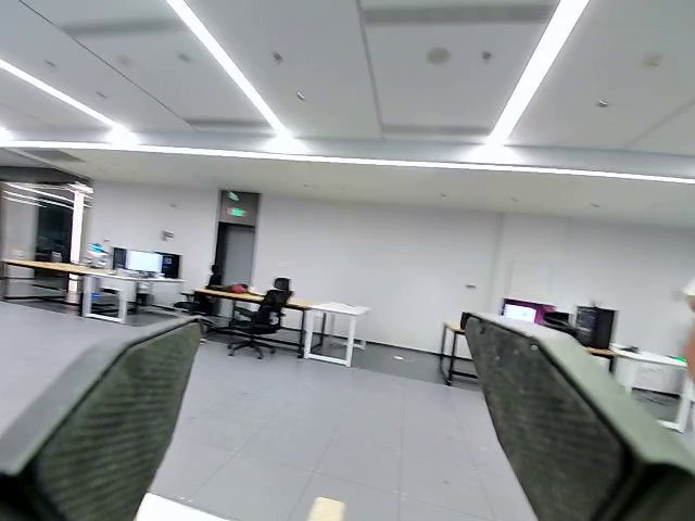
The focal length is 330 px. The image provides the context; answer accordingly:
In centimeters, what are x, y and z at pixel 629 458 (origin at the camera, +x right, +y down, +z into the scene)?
(4.3, 2.6, 4.9)

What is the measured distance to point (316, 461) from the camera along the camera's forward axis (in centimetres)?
162.8

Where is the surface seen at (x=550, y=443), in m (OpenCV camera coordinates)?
(0.041, 0.032, 0.065)

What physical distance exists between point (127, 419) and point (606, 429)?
8.6 cm

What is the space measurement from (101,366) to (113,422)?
0.01m

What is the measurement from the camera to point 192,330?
9.0 cm

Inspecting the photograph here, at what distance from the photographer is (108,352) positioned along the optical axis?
0.213 feet

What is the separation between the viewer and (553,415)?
64 millimetres

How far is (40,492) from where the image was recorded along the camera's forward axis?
47 mm

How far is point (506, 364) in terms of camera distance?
7.7cm

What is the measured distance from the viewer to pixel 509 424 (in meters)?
0.08

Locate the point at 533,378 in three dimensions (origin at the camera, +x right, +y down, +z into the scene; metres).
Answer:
(0.040, 0.020, 0.069)

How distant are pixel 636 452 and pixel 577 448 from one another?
0.01 meters

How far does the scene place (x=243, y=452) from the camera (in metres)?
1.64

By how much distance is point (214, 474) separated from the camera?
57.39 inches

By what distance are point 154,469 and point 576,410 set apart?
8.7cm
